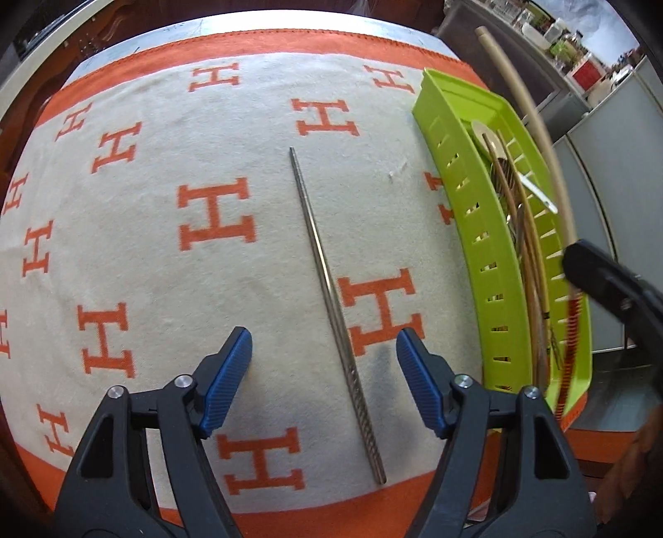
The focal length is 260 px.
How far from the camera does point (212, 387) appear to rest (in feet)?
0.241

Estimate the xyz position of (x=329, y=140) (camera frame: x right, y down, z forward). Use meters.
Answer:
(0.003, -0.086, 0.170)

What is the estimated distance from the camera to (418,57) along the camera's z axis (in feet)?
0.811

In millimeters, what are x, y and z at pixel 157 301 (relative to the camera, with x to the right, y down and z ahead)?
(-95, 23, 121)

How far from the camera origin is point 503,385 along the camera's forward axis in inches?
4.78

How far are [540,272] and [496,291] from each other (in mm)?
70

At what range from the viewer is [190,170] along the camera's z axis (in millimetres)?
146

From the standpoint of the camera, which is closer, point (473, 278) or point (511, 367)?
point (511, 367)

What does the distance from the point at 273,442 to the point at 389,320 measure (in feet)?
0.319

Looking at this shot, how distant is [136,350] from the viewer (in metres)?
0.110

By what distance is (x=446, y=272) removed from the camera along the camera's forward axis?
158 mm

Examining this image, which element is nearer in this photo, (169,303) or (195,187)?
(169,303)

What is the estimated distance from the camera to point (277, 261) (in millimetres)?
140

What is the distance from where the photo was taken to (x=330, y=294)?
0.141 m

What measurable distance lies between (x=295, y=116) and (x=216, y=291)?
139 millimetres

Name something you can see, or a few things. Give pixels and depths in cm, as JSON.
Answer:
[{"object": "cream cloth", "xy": [136, 231], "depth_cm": 12.8}]

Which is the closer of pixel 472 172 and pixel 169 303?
pixel 169 303

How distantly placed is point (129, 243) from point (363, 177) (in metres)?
0.162
